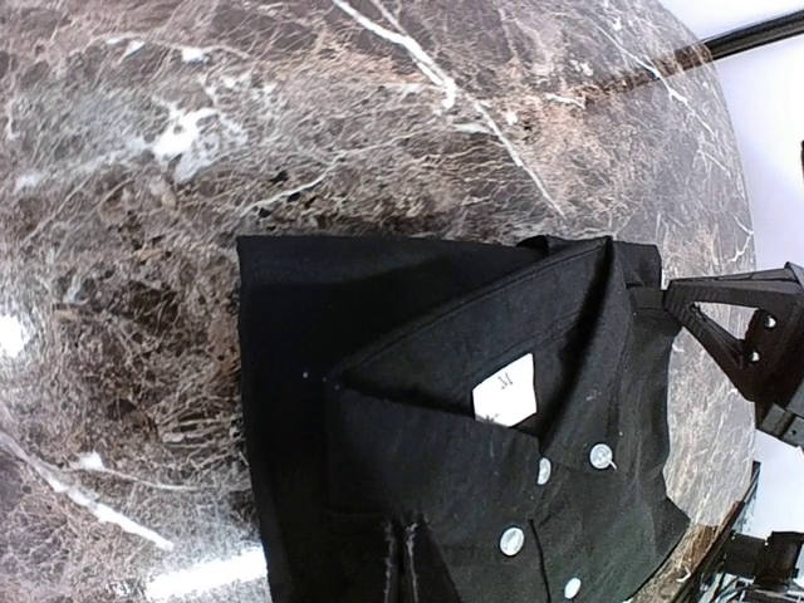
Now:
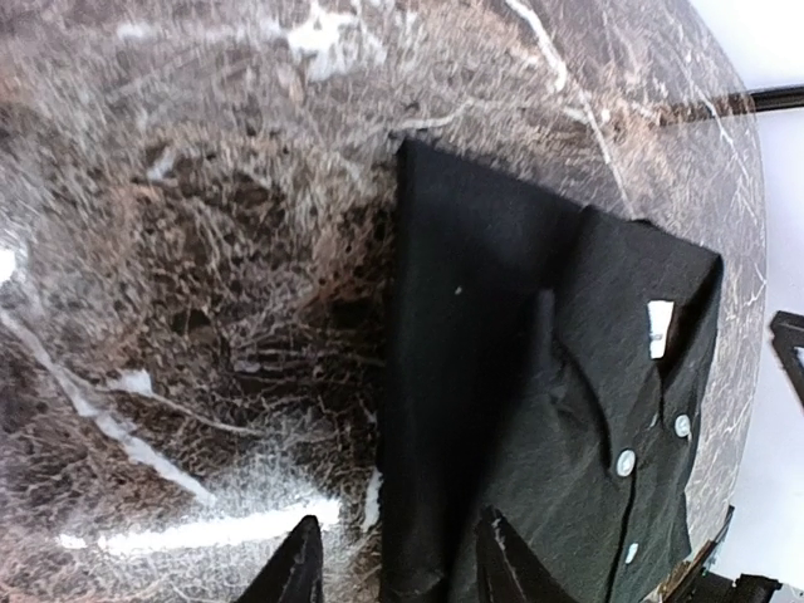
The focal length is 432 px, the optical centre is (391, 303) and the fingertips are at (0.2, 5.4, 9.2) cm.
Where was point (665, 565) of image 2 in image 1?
[652, 559]
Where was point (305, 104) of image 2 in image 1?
[178, 207]
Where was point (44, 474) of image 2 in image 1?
[39, 539]
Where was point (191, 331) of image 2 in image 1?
[123, 416]
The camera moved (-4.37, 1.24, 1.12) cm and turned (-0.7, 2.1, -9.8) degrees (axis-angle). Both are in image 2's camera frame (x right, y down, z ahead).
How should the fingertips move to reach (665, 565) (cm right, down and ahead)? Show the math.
In image 1: (652, 559)
Lens distortion: too large to triangulate
Estimated depth ≈ 21.9 cm
Right of the camera ≈ 19.1 cm
Down from the camera ≈ 18.3 cm
Offset = (right, down, depth) − fingertips = (19.1, 18.3, 21.9) − (0.2, 5.4, 9.2) = (18.9, 12.9, 12.7) cm
Would closing now pinch that exact spot? no
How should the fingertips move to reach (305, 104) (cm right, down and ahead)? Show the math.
In image 1: (178, 207)
Lens distortion: too large to triangulate
Estimated depth ≈ 11.4 cm
Right of the camera ≈ -2.5 cm
Down from the camera ≈ -5.7 cm
Offset = (right, down, depth) − fingertips = (-2.5, -5.7, 11.4) − (0.2, 5.4, 9.2) = (-2.7, -11.1, 2.2) cm
Would closing now pinch that exact spot? no
